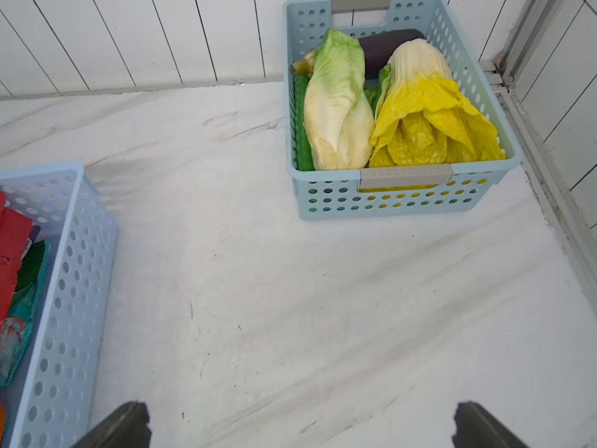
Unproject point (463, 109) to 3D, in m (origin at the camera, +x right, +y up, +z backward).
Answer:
(0.151, 0.097, -0.296)

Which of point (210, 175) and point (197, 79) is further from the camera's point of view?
point (197, 79)

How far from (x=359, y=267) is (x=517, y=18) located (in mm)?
424

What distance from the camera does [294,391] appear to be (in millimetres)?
266

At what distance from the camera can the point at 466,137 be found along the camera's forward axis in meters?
0.309

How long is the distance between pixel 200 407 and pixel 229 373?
0.111ft

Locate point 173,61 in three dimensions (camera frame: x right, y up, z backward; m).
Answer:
(-0.194, 0.234, -0.504)

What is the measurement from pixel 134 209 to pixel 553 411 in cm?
44.9

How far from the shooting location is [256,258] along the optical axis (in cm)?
33.0

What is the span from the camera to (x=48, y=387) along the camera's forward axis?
22.4 cm

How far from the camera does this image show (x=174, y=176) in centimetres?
39.9

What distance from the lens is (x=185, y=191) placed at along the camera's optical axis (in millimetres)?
383

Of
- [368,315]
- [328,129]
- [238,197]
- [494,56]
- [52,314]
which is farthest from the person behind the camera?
[494,56]

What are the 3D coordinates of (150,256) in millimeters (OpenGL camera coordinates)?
(-157, -33, -336)

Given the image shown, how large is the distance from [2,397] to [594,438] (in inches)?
19.69

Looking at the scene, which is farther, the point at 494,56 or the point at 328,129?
the point at 494,56

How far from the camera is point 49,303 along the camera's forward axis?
0.235 meters

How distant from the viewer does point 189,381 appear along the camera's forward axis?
274 millimetres

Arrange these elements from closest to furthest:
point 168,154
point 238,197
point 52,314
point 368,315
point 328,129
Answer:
point 52,314 → point 368,315 → point 328,129 → point 238,197 → point 168,154

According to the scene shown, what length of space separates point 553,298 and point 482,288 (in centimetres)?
6.6

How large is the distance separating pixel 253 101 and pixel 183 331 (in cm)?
31.2

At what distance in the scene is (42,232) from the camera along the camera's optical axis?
13.91 inches

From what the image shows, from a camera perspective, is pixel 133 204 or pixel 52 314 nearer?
pixel 52 314
